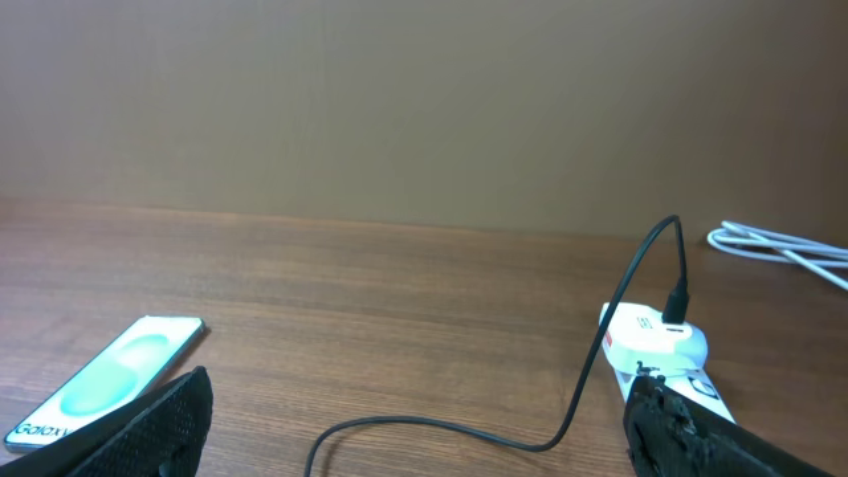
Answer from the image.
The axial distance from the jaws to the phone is 7.6 in.
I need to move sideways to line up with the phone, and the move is 9.6 in left.
